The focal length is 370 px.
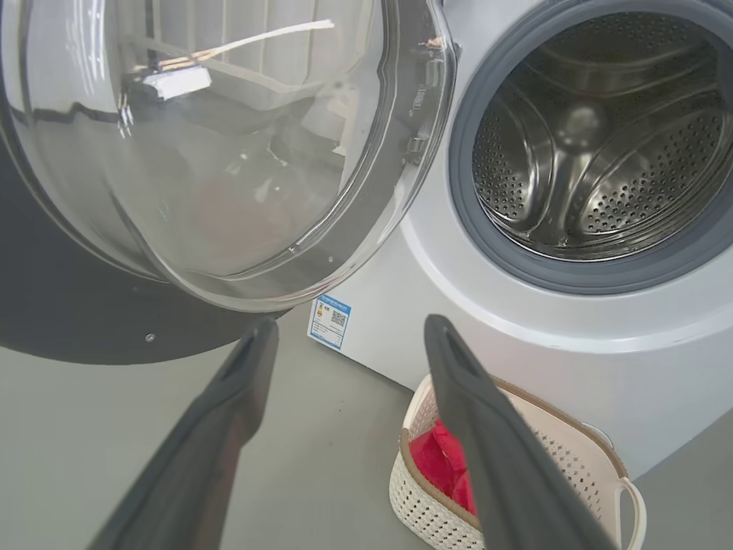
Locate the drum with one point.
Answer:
(595,144)

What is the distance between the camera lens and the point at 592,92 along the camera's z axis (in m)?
0.665

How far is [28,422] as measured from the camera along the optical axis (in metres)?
0.459

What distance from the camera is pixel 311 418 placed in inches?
23.36

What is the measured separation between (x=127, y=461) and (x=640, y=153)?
94.7 cm

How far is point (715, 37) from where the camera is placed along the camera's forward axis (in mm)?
353

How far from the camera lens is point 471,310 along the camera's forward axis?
1.902ft

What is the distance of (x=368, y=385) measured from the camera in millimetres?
679

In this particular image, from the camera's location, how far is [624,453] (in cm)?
53.9

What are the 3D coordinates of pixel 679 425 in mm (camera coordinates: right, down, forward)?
(415, 199, 484)

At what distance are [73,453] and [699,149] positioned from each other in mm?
1046

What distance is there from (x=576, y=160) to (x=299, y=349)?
2.105 ft

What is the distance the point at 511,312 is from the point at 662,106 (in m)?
0.443

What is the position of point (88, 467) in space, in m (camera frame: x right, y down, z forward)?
(-0.362, 0.250, 0.445)

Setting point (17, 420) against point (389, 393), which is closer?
point (17, 420)

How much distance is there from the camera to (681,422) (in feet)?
1.579
